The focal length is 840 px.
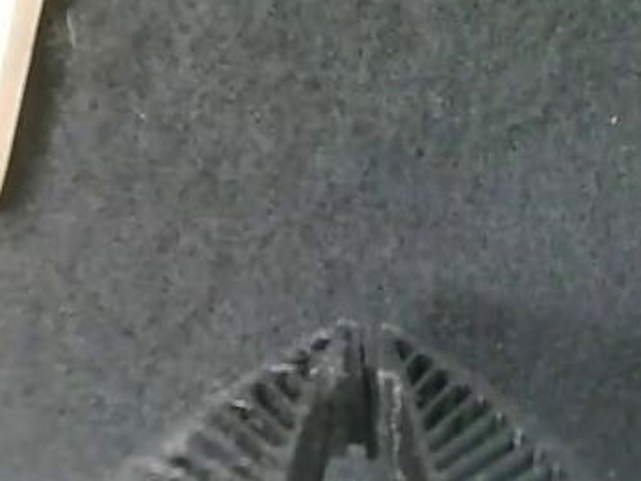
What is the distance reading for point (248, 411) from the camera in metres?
0.104

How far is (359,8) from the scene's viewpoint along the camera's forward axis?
0.135 m

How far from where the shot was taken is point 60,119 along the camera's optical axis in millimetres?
142

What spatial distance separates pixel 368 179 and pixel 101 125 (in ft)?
0.145

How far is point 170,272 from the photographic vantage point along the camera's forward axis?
13.8 centimetres

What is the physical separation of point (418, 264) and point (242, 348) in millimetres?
31

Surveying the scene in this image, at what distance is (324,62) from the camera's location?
0.136 meters

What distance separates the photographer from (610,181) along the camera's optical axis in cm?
12.8

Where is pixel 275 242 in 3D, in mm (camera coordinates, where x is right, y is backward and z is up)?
(-7, -136, 0)

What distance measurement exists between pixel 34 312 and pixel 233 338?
0.032m

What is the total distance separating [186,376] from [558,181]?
2.61 inches

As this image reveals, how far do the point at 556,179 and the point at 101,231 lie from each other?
2.88 inches

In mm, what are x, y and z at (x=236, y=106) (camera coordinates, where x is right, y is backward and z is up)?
(-13, -138, 22)

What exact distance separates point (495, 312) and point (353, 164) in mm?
32

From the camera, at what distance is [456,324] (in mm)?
131

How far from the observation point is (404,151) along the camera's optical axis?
133 millimetres

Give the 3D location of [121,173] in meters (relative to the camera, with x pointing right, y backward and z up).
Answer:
(-0.032, -0.140, 0.011)

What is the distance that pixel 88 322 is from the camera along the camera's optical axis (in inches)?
5.52
